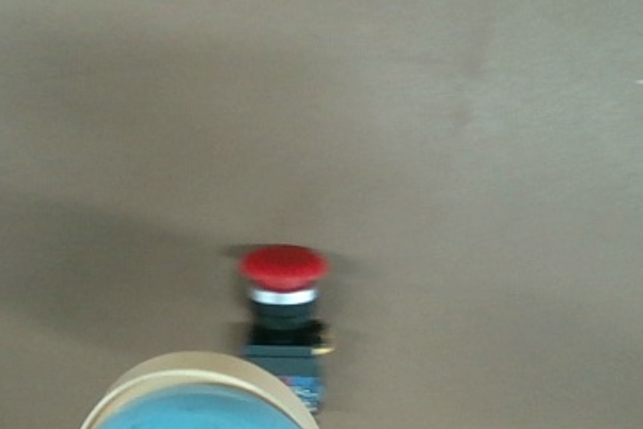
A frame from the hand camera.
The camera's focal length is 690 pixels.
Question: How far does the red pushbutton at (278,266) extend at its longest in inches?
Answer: 1.5 in.

